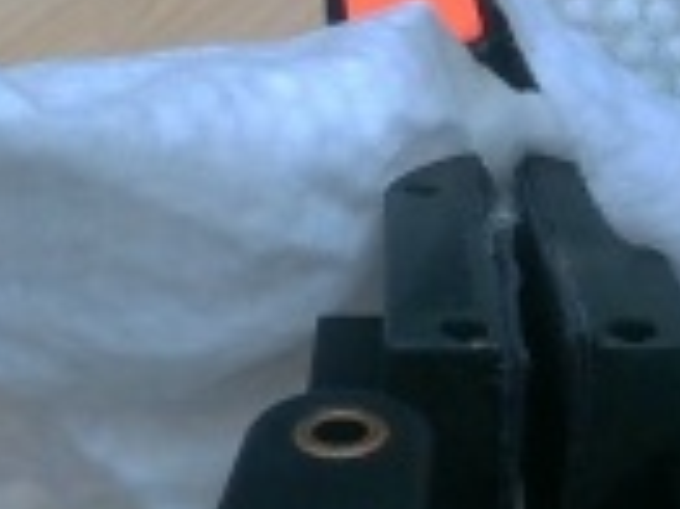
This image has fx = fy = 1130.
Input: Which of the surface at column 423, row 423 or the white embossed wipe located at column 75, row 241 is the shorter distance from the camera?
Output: the surface at column 423, row 423
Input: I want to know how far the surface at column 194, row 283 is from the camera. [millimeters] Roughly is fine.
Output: 108 millimetres
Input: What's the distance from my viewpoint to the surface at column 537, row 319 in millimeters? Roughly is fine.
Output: 88 millimetres
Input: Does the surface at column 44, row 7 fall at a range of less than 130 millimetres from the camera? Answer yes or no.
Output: no
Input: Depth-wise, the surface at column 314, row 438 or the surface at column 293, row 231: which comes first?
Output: the surface at column 314, row 438
